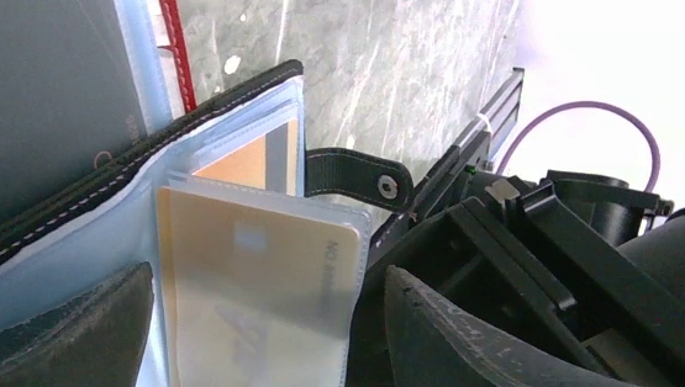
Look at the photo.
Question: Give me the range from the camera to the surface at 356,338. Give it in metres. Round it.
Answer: 0.16 m

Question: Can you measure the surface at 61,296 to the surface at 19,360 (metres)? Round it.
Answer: 0.04 m

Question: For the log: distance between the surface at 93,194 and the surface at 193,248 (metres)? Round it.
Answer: 0.03 m

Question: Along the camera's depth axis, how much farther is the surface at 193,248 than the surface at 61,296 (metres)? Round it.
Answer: 0.03 m

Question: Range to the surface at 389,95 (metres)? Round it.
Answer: 0.30 m

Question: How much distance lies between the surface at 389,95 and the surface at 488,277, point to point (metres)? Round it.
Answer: 0.17 m

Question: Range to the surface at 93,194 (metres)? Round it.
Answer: 0.12 m

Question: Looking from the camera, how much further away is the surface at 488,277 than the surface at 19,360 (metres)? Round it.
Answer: 0.08 m

